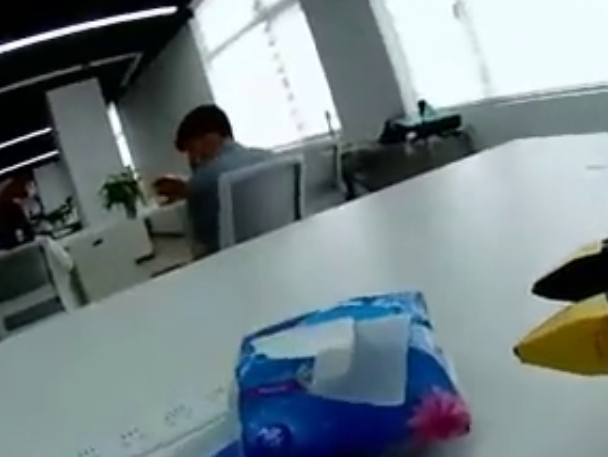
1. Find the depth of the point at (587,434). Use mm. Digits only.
214
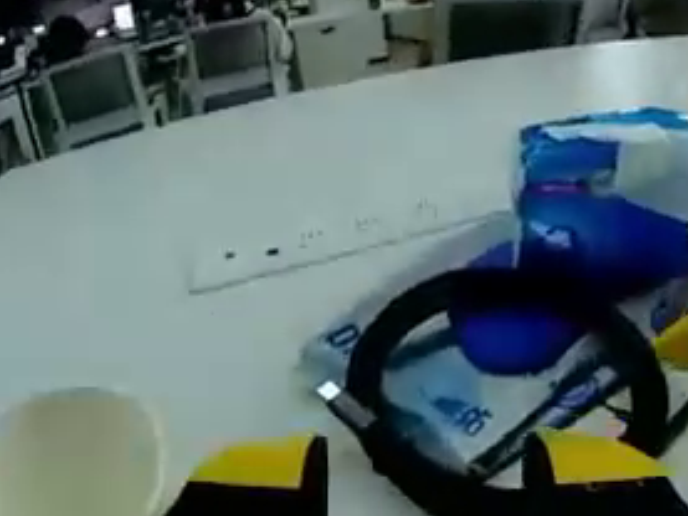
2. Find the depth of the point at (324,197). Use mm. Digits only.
465
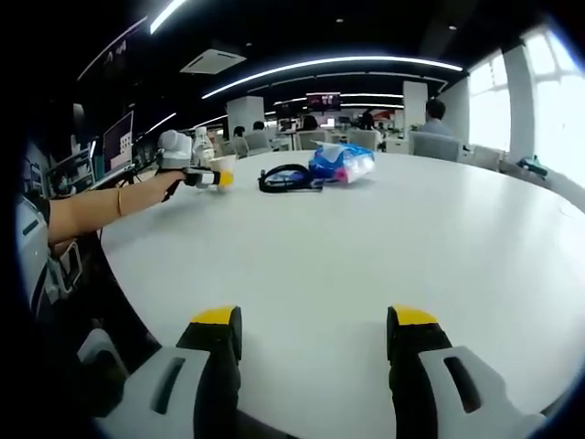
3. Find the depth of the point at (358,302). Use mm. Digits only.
145
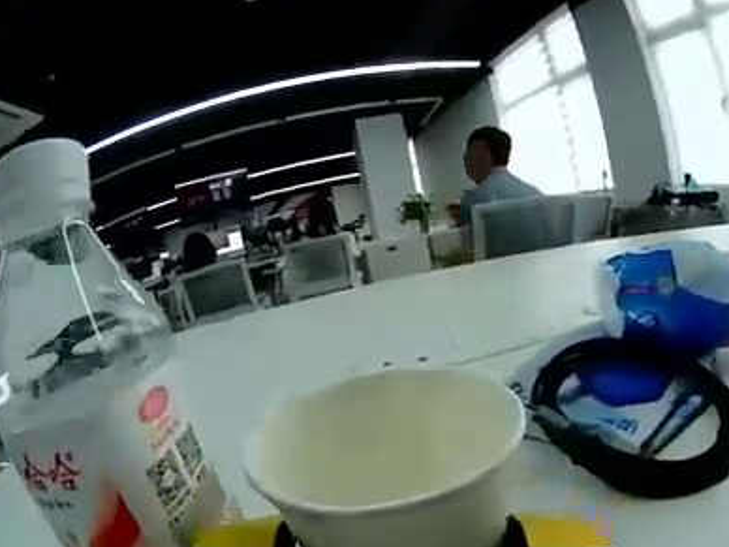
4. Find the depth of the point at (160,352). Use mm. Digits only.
92
